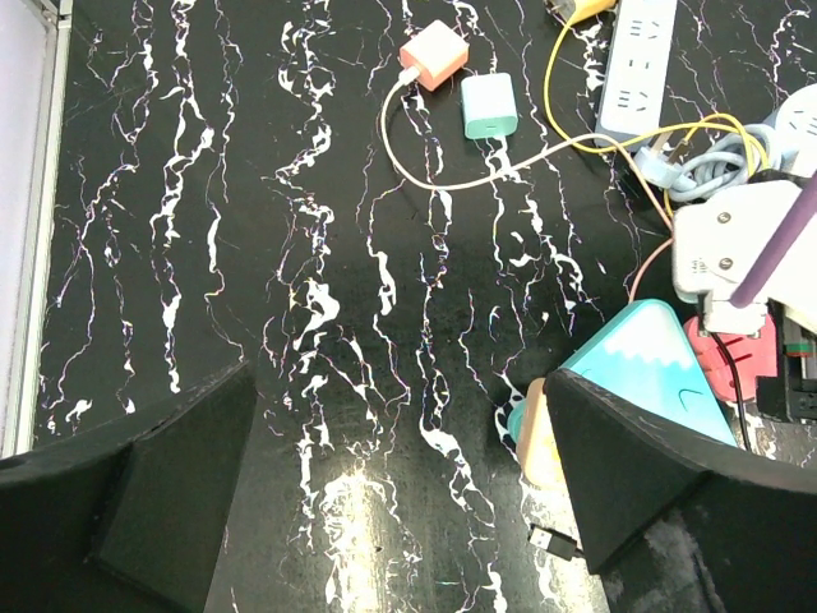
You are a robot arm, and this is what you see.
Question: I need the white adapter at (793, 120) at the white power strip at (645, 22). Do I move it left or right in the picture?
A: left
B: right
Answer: A

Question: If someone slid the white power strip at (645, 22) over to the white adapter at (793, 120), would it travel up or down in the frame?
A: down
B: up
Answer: A

